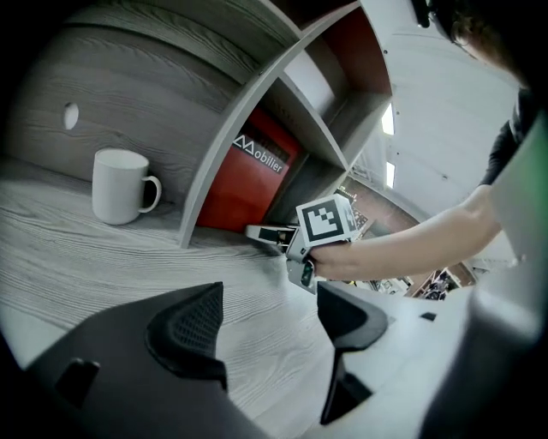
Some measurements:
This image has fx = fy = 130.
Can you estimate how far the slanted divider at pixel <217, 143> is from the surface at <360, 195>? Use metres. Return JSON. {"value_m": 5.79}
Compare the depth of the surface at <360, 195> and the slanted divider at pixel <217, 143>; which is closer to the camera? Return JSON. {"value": "slanted divider at pixel <217, 143>"}
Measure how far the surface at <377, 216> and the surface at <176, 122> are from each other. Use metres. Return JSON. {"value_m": 5.55}
